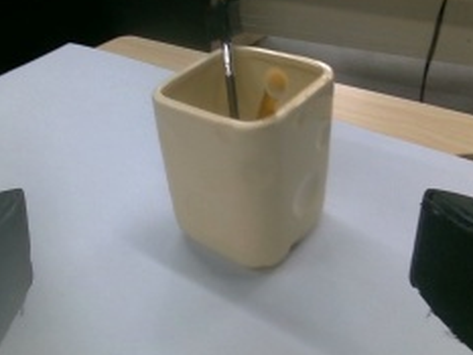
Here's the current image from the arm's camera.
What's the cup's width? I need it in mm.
approx. 97 mm

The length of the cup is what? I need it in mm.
approx. 136 mm

